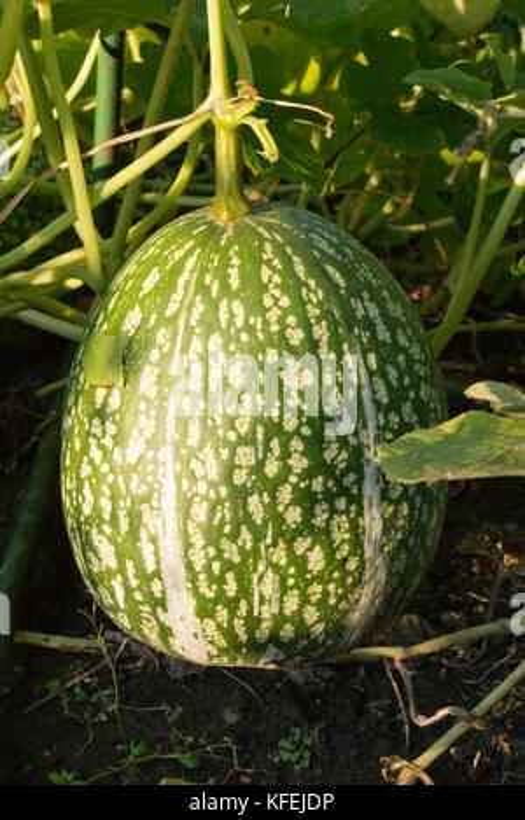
Work out whether the green striped gourd or pixel (363, 81) is the more distant one. -> Pixel (363, 81)
Depth to the small weed at (296, 749), please. No need to be exact. -> 1.03 m
How far away from the viewer does pixel (142, 451) sit? No need to be exact. -> 0.95 m
What is the distance between the camera and the green leaf at (452, 84)? No need to be exact. -> 0.99 m
Tell me the distance from the viewpoint to pixel (153, 686). No need to be exact. -> 1.08 m
